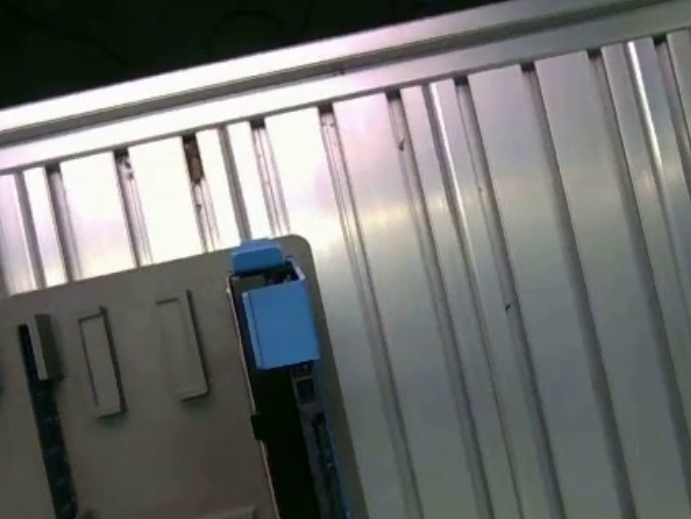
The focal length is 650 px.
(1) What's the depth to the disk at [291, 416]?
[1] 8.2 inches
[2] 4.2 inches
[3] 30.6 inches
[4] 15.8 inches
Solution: 1
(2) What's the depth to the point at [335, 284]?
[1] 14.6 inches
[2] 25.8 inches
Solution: 1
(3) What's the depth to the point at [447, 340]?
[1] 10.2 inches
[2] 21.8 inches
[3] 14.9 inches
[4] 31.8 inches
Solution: 3
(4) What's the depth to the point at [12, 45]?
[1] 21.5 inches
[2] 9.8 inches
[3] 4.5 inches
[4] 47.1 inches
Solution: 4
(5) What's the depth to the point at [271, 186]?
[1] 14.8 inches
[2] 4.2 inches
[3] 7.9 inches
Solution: 1
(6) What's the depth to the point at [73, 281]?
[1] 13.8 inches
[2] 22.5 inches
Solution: 1
